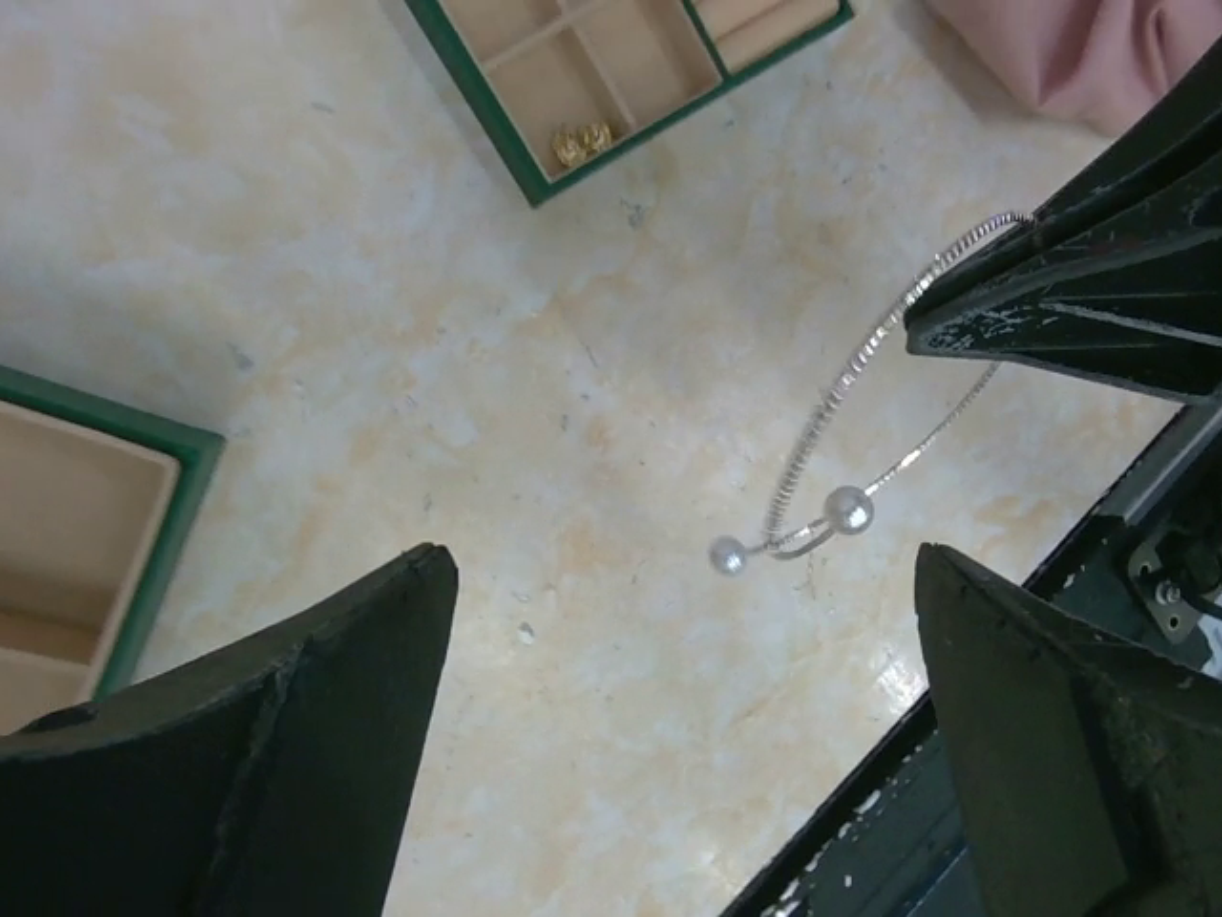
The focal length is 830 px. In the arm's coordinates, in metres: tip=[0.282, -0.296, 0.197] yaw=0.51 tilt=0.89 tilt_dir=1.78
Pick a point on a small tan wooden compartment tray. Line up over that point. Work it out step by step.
Small tan wooden compartment tray: at (12, 501)
Spot straight below the gripper: (518, 491)
Error right in the picture ≈ -0.161 m
Error up in the picture ≈ 0.001 m
Picture right, in the arm's axes = (cos(yaw), sin(yaw)) = (cos(0.51), sin(0.51)) = (0.873, 0.488)
Picture up, in the arm's axes = (-sin(yaw), cos(yaw)) = (-0.488, 0.873)
Move = error right * picture right + error up * picture up = -0.161 * (0.873, 0.488) + 0.001 * (-0.488, 0.873) = (-0.141, -0.078) m
New position = tip + move = (0.282, -0.296) + (-0.141, -0.078) = (0.141, -0.374) m
Distance to move = sqrt((-0.141)^2 + (-0.078)^2) = 0.161 m
Lined up already (within 0.02 m)? 0.161 >= 0.02, so no
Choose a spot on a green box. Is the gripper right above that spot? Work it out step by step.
Green box: at (564, 65)
Spot straight below the gripper: (518, 491)
Error right in the picture ≈ 0.015 m
Error up in the picture ≈ 0.162 m
Picture right, in the arm's axes = (cos(yaw), sin(yaw)) = (cos(0.51), sin(0.51)) = (0.873, 0.488)
Picture up, in the arm's axes = (-sin(yaw), cos(yaw)) = (-0.488, 0.873)
Move = error right * picture right + error up * picture up = 0.015 * (0.873, 0.488) + 0.162 * (-0.488, 0.873) = (-0.066, 0.149) m
New position = tip + move = (0.282, -0.296) + (-0.066, 0.149) = (0.216, -0.147) m
Distance to move = sqrt((-0.066)^2 + 0.149^2) = 0.163 m
Lined up (within 0.02 m)? 0.163 >= 0.02, so no
